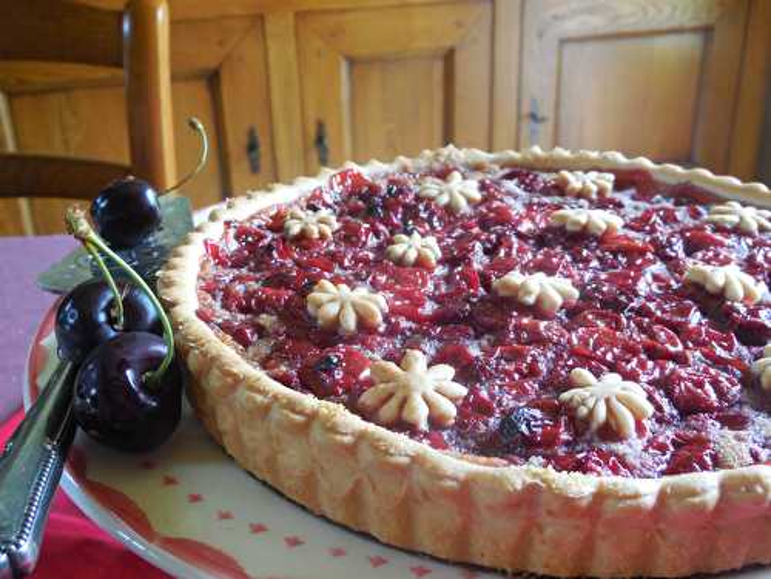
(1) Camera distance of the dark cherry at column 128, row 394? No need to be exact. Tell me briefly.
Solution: 30 cm from the camera.
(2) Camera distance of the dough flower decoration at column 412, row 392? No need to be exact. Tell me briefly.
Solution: 30 cm from the camera.
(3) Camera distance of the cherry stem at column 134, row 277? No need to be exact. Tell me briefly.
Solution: 30 cm from the camera.
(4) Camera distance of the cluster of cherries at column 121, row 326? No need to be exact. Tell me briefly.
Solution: 32 cm from the camera.
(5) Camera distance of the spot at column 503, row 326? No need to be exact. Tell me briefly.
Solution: 34 cm from the camera.
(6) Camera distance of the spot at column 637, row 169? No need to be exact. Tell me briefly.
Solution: 45 cm from the camera.
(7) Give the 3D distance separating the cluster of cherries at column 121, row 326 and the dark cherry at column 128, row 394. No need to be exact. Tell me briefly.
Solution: About 3 cm, straight-line.
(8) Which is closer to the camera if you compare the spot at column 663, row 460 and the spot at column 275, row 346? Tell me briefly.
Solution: It's the spot at column 663, row 460.
